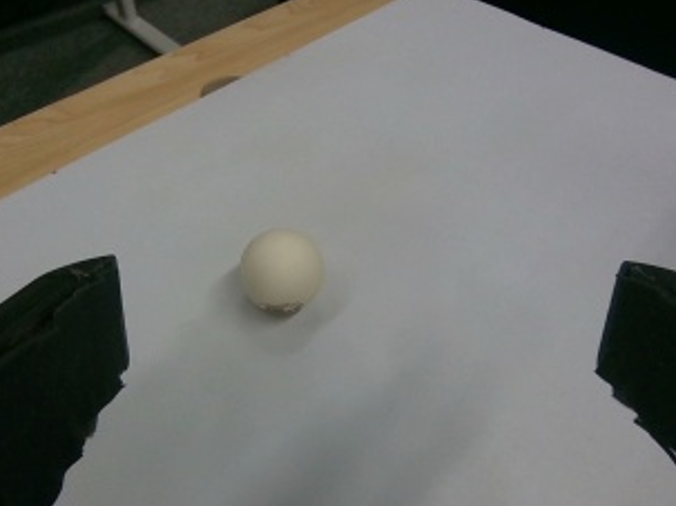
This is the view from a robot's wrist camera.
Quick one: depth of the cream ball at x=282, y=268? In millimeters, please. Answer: Depth: 216 mm.
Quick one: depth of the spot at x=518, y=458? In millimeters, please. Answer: Depth: 205 mm.
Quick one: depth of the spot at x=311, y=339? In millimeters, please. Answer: Depth: 232 mm.
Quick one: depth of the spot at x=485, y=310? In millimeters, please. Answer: Depth: 250 mm.
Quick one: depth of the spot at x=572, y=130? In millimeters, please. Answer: Depth: 352 mm.
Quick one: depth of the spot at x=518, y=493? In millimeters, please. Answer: Depth: 196 mm.
